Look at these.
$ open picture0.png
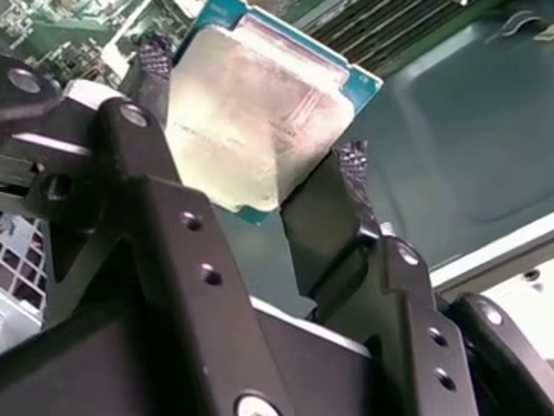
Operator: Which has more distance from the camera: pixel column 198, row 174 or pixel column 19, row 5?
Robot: pixel column 19, row 5
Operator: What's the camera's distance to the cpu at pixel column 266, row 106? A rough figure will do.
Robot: 139 mm
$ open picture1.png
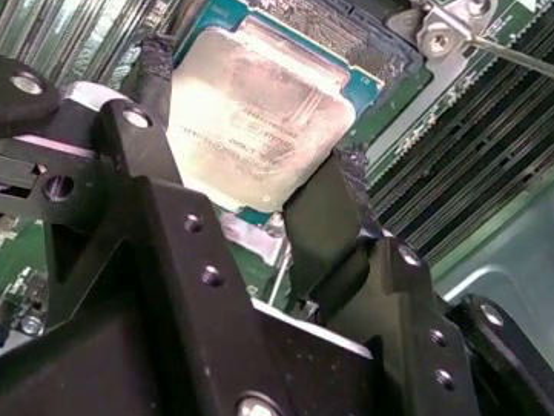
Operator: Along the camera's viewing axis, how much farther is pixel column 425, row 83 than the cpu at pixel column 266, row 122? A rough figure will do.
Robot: 33 mm
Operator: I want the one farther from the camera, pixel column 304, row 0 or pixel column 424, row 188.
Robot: pixel column 424, row 188
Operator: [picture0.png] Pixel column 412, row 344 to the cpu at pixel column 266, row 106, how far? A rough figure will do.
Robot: 66 mm
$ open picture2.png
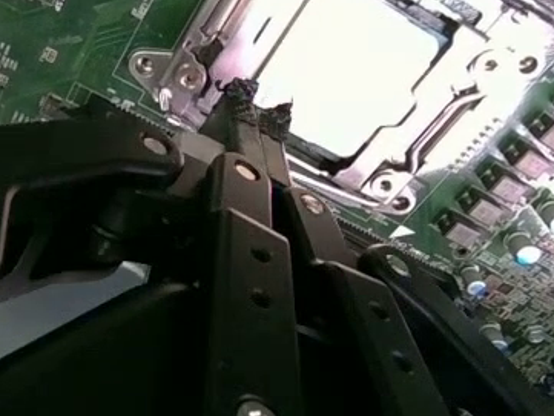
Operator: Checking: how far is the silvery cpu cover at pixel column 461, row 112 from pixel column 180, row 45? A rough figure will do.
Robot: 83 mm
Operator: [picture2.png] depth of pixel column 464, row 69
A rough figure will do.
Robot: 178 mm
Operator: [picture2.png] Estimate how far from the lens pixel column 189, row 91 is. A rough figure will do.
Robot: 170 mm
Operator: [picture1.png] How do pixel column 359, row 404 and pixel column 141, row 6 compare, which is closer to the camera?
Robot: pixel column 359, row 404
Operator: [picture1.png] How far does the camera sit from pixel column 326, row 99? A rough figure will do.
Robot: 141 mm
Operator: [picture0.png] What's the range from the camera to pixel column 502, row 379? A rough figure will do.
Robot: 109 mm
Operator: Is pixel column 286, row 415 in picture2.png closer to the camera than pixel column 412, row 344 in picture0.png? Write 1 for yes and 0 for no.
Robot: 1
